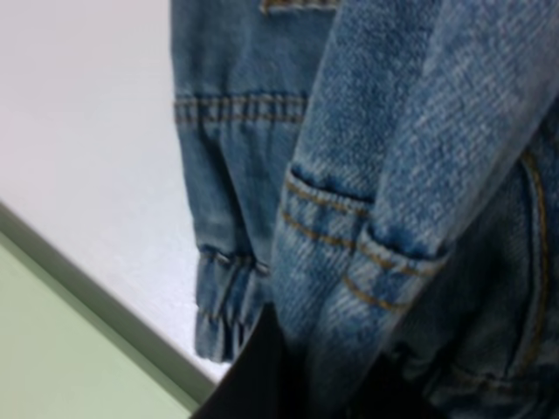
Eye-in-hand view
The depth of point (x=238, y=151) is 7.9 inches.
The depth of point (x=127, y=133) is 9.0 inches.
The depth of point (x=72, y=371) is 9.6 inches.
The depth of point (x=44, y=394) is 9.9 inches.
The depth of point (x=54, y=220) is 9.7 inches.
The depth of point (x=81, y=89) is 9.2 inches.
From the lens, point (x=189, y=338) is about 8.8 inches away.
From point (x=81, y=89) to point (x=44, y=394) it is 5.6 inches.
